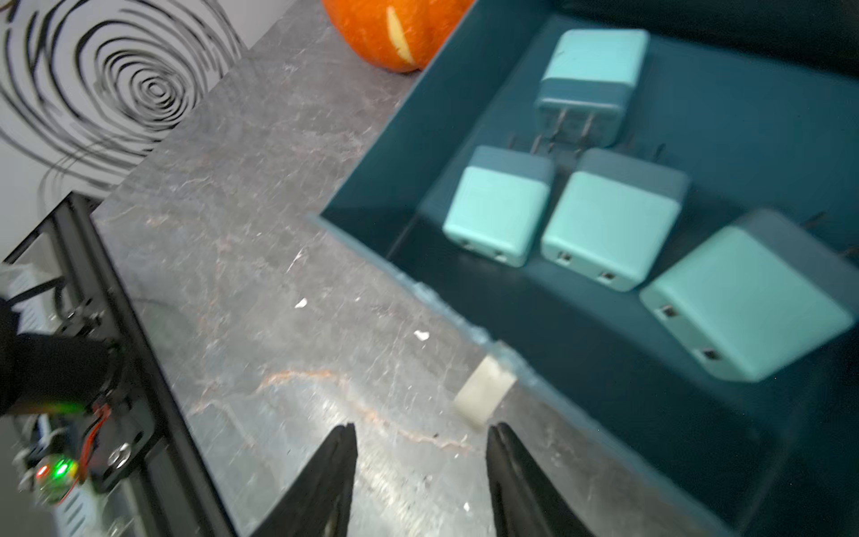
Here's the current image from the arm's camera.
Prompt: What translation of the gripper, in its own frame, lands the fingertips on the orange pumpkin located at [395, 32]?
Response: 2.5 cm to the left; 14.2 cm up; 25.6 cm forward.

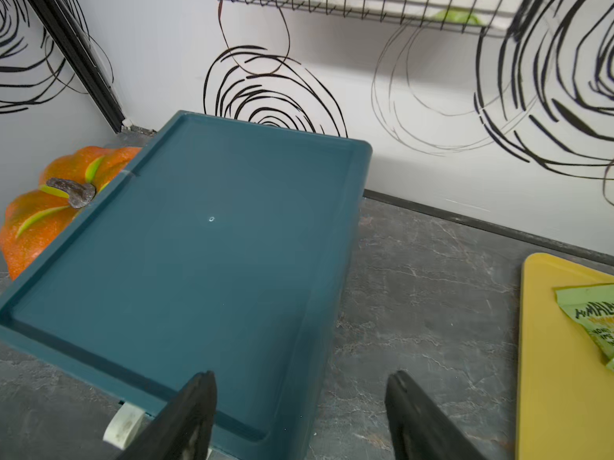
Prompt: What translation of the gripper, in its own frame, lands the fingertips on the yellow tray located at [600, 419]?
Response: 32.2 cm to the right; 20.5 cm down; 11.1 cm forward.

